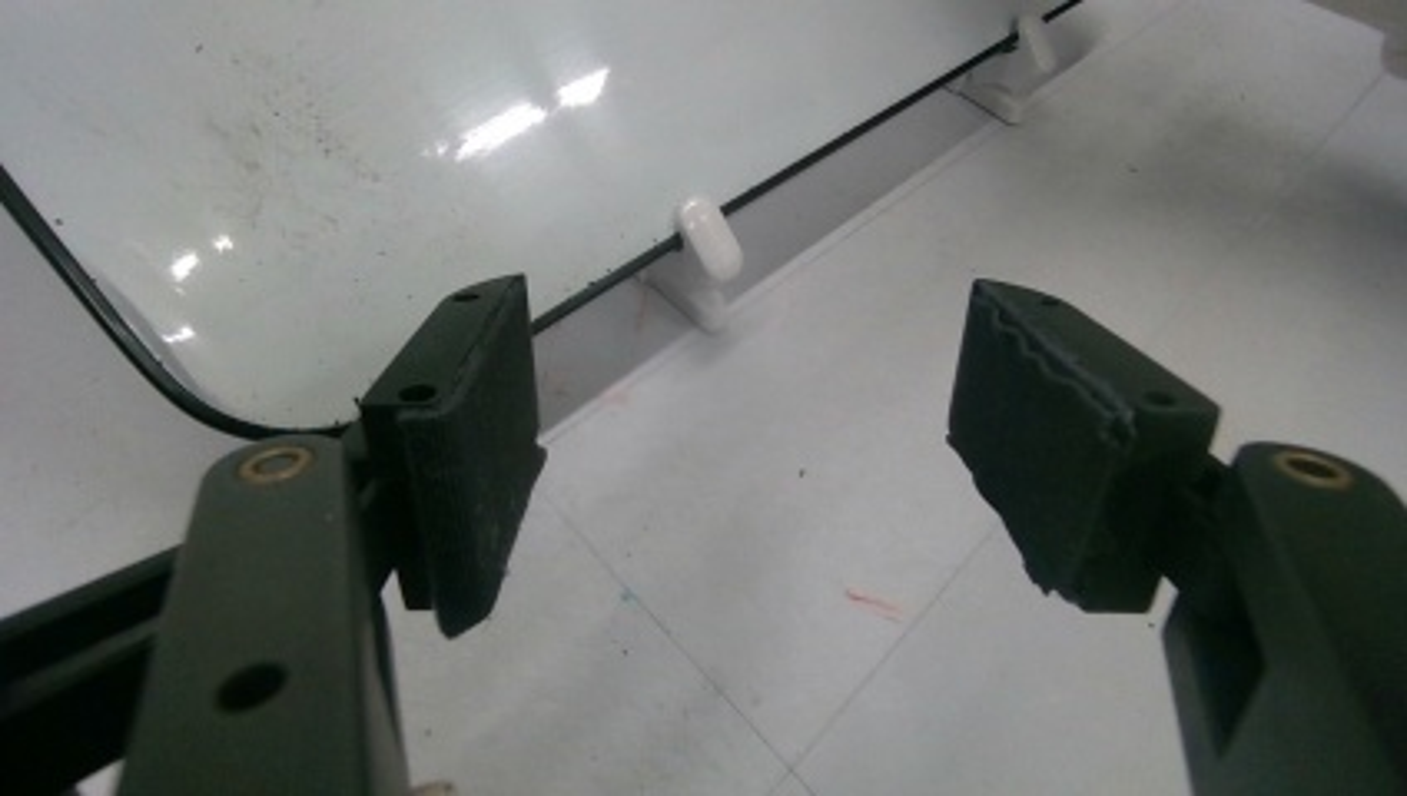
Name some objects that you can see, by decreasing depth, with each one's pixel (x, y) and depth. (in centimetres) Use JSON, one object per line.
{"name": "white plastic clip", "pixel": [1003, 84], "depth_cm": 27.6}
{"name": "white plastic clip", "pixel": [691, 283], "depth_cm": 19.6}
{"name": "white board", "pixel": [273, 197], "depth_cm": 13.4}

